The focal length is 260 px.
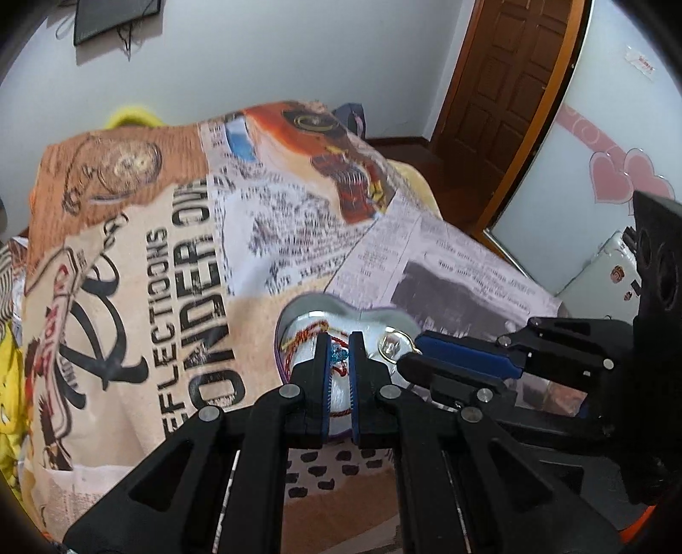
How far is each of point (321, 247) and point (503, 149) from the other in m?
1.790

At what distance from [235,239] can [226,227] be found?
21 millimetres

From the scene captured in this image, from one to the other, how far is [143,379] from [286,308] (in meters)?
0.129

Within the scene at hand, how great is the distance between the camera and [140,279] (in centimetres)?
18.6

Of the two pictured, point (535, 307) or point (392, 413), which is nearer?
point (392, 413)

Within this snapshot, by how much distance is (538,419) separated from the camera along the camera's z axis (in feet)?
0.209

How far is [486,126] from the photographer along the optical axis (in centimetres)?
142.3

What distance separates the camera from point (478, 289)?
239 millimetres

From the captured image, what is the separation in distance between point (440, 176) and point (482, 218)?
71.8 centimetres

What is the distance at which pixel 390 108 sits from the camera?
1571 mm

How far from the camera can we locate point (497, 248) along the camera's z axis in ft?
3.750

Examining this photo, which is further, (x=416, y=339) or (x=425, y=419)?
(x=416, y=339)

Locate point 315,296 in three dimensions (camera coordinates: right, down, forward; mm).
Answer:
(-18, 15, 186)

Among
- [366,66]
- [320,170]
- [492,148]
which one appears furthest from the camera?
[492,148]

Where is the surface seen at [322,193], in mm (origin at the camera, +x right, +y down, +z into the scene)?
(-24, -103, 322)

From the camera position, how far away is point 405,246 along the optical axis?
0.268 meters

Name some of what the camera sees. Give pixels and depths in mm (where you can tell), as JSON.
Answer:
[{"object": "red cord bracelet", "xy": [307, 335]}, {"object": "bedspread", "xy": [179, 277], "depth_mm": 198}, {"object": "brown wooden door", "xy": [511, 85], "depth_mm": 1097}]

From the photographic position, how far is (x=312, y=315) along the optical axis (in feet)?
0.602
